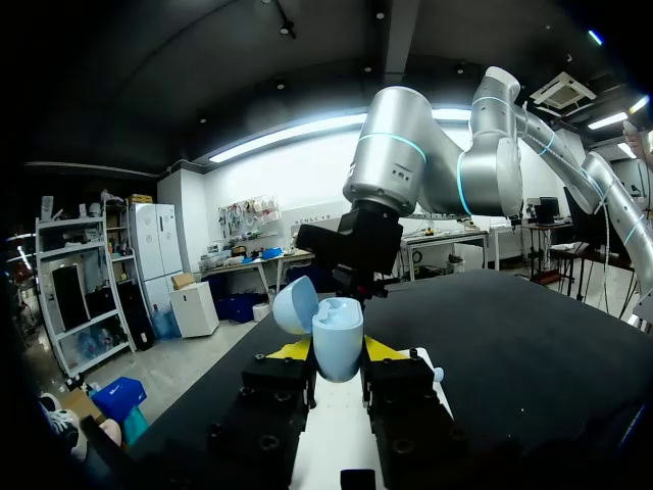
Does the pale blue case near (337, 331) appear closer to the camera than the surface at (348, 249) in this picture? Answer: Yes.
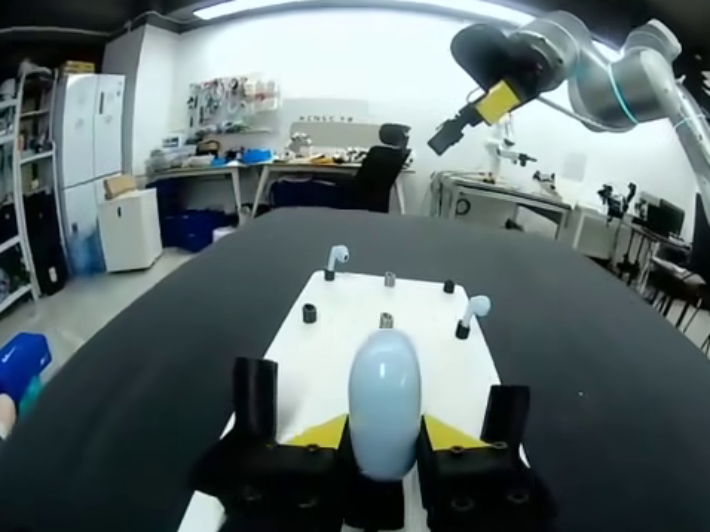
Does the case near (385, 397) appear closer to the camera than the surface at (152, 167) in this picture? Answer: Yes.
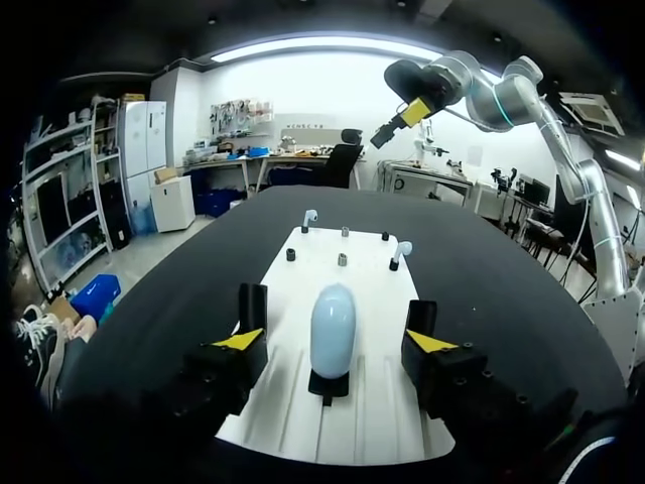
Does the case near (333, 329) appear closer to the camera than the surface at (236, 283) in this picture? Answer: Yes.
